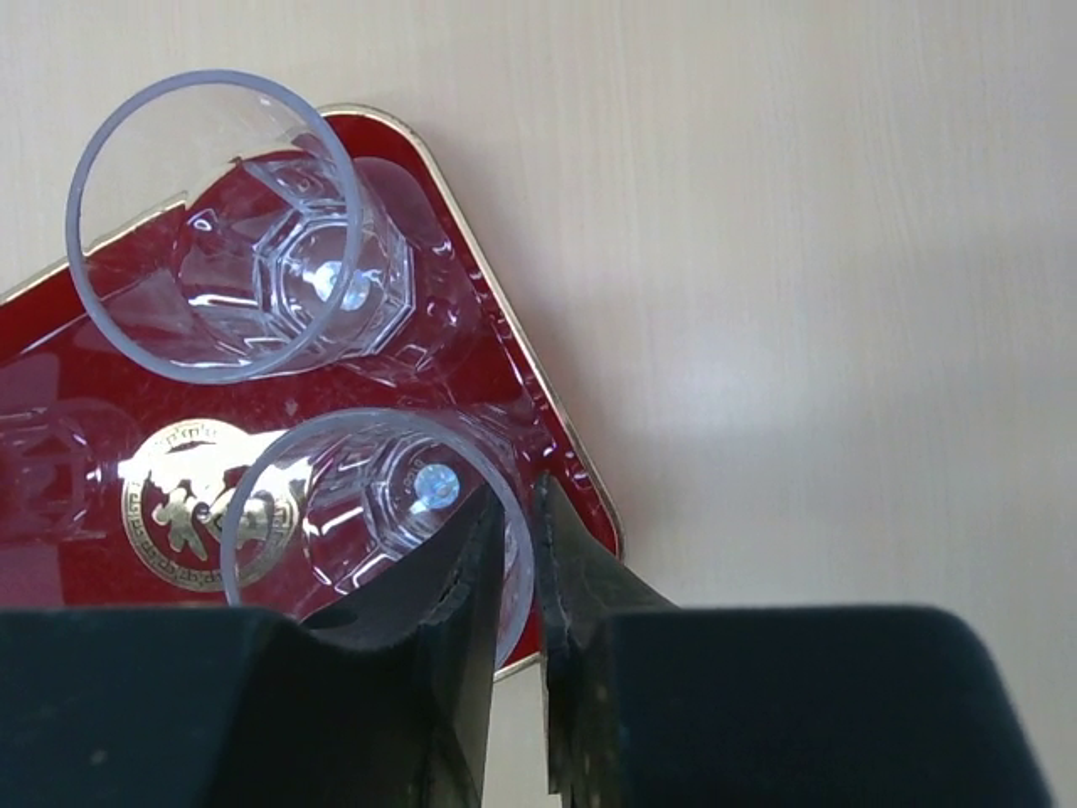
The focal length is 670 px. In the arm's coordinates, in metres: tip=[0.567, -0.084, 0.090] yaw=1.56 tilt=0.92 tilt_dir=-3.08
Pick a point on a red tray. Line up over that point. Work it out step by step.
Red tray: at (58, 361)
Where the gripper would land: (518, 494)
Error right in the image ≈ -0.156 m
Error up in the image ≈ 0.038 m
Image right, in the arm's axes = (cos(yaw), sin(yaw)) = (cos(1.56), sin(1.56)) = (0.011, 1.000)
Image up, in the arm's axes = (-sin(yaw), cos(yaw)) = (-1.000, 0.011)
Move = error right × image right + error up × image up = -0.156 × (0.011, 1.000) + 0.038 × (-1.000, 0.011) = (-0.040, -0.156) m
Goal = tip + move = (0.567, -0.084) + (-0.040, -0.156) = (0.527, -0.240) m
Distance to move = √((-0.040)² + (-0.156)²) = 0.161 m
Lined up to begin with (within 0.02 m)? 0.161 ≥ 0.02, so no
